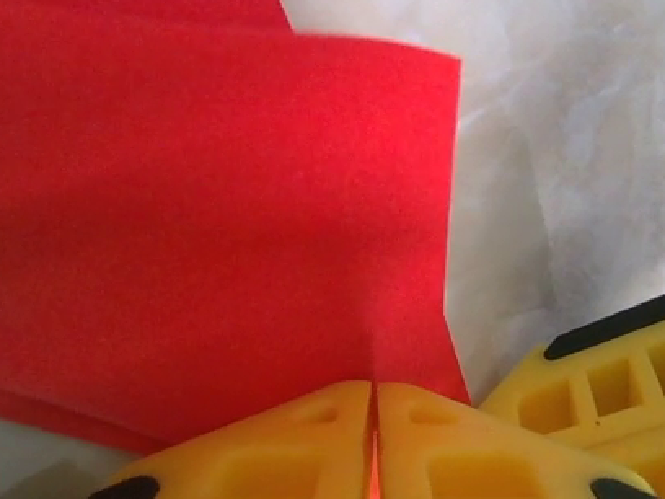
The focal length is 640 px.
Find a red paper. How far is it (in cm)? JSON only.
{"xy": [142, 230], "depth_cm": 7.0}
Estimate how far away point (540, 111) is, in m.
0.119
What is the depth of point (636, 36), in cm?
14.0
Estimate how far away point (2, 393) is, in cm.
6.3
